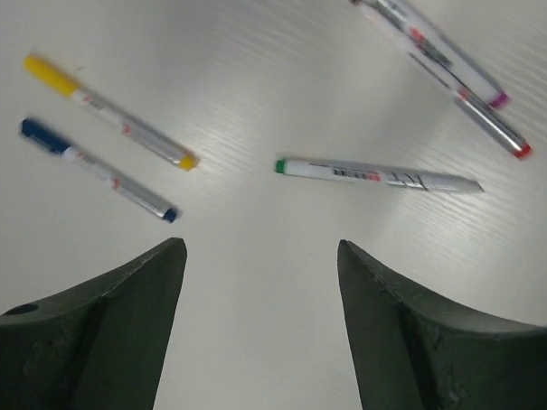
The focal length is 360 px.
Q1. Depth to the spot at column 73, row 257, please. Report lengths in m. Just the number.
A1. 0.325

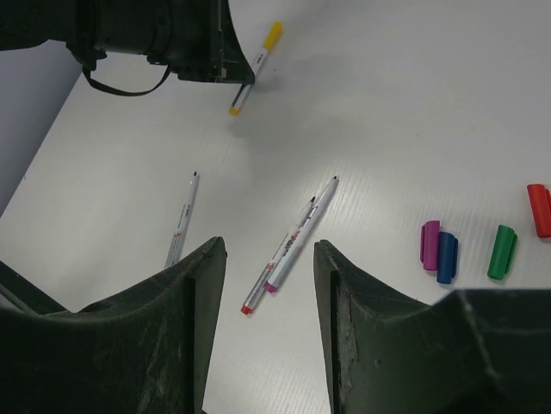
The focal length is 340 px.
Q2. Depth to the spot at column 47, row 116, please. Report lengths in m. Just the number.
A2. 0.655

